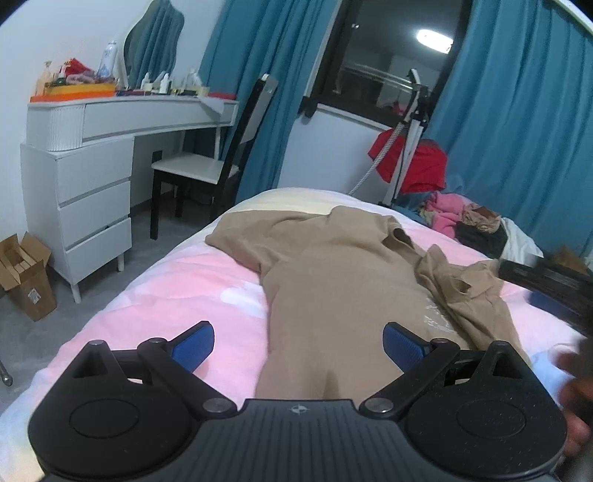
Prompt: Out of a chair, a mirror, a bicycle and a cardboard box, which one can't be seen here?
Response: Bicycle

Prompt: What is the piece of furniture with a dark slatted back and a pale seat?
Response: It is a chair.

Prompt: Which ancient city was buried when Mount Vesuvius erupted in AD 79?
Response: Pompeii

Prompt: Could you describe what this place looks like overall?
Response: It looks like a bedroom, with a tan garment spread over a pastel bed and black gripper jaws in the foreground. Behind the bed are a white vanity with a mirror, a dark-framed chair and a heap of clothes. Long blue curtains hang on either side of a dark window.

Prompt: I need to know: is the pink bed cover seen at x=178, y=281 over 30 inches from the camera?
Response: Nope.

